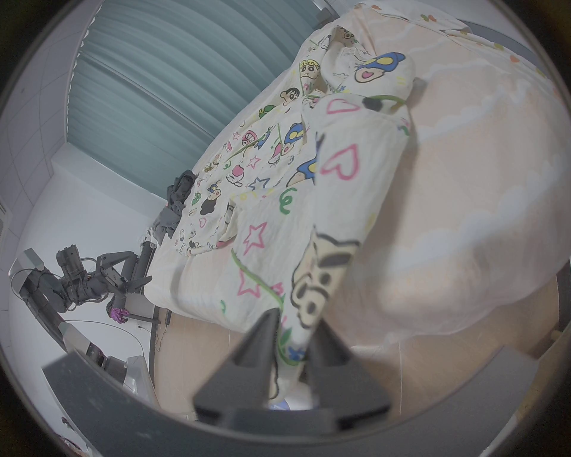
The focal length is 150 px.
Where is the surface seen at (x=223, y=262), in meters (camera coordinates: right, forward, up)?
(-0.078, 0.183, -0.043)

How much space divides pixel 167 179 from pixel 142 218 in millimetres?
819

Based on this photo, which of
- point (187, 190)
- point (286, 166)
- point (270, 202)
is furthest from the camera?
point (187, 190)

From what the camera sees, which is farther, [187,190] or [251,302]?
[187,190]

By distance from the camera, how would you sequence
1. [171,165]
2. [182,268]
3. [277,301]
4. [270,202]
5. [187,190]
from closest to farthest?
1. [277,301]
2. [270,202]
3. [182,268]
4. [187,190]
5. [171,165]

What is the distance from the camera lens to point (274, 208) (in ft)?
0.390

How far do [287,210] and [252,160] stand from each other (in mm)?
157

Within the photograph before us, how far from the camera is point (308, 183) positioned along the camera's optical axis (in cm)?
10.9

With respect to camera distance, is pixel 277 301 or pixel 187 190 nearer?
pixel 277 301

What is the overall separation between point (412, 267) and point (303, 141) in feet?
0.484

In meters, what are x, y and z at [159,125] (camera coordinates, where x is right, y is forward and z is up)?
(-1.515, 1.299, 1.239)

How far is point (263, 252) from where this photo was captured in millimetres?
111

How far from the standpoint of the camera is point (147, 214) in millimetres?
2052

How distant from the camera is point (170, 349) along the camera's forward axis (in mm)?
1252

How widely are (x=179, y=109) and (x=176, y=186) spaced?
1.279m

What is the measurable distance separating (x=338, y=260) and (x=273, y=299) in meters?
0.054

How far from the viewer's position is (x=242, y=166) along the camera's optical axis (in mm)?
239

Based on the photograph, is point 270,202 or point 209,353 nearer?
point 270,202

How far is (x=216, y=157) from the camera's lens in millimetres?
450

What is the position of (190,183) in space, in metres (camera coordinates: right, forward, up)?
(-0.550, 0.786, 0.261)

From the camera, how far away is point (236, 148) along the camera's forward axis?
1.017 ft

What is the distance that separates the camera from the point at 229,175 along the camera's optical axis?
250mm

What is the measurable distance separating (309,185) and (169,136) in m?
2.279
